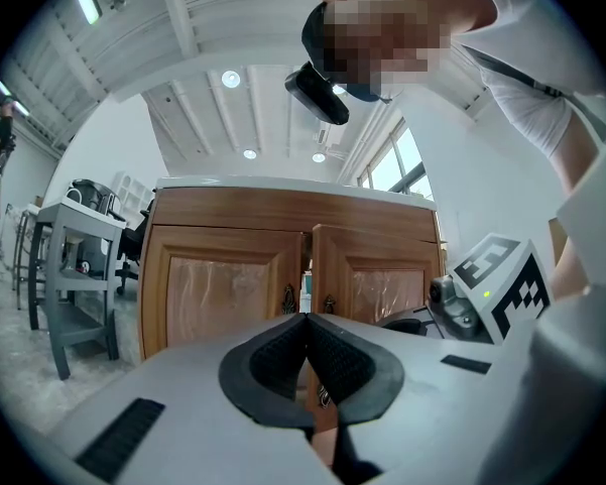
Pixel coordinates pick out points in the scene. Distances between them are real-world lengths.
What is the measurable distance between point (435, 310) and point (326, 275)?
0.446 feet

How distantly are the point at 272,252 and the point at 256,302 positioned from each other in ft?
0.282

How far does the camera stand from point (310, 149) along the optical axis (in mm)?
6968

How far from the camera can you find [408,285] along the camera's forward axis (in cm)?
24.6

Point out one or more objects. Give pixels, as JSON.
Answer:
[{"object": "grey trolley", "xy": [73, 275]}]

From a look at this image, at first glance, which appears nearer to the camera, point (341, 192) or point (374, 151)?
point (341, 192)

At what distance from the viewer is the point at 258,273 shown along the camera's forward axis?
235 mm

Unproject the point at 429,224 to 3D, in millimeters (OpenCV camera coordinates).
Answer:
(280, -40, 278)

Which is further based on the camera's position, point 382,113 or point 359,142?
point 359,142

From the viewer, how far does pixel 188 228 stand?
22.7 cm

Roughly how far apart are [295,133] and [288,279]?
25.420 ft

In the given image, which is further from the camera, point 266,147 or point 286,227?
point 266,147

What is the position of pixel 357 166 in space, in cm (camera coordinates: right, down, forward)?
(236.5, -329.6, 595.5)

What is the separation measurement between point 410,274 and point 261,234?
0.929 ft

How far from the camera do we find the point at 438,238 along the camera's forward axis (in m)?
0.273

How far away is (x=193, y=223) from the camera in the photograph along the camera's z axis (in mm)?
229

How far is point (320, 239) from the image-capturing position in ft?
0.709

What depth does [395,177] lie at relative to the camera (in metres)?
4.111
